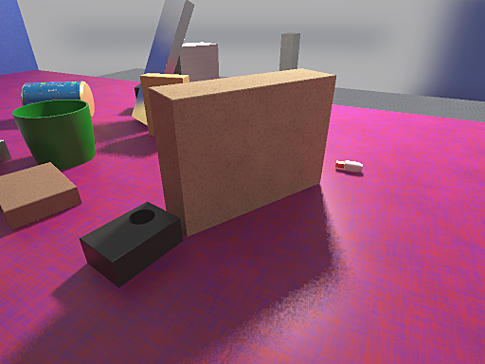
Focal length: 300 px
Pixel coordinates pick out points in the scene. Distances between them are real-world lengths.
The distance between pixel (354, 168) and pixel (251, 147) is 18.8 cm.
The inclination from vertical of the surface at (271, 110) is 0°.
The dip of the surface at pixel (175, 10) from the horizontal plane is 63°.
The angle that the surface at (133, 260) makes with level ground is 90°.
